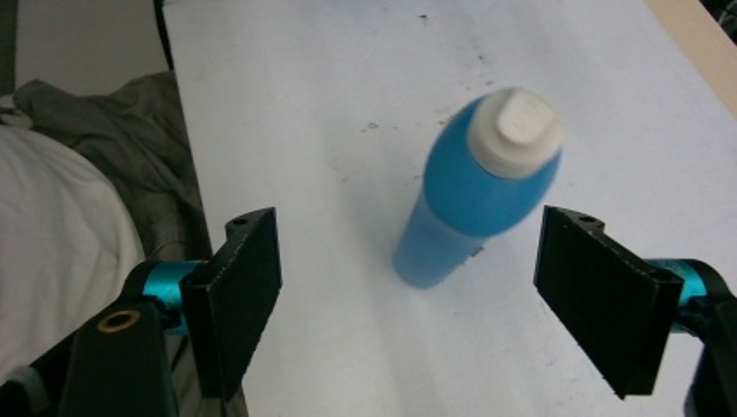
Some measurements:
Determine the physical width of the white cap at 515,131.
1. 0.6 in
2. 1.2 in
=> 2.
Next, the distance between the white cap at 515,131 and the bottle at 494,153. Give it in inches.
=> 0.5 in.
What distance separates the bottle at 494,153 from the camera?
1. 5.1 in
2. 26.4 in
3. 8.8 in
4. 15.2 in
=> 1.
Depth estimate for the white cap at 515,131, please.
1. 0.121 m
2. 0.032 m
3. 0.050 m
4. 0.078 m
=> 1.
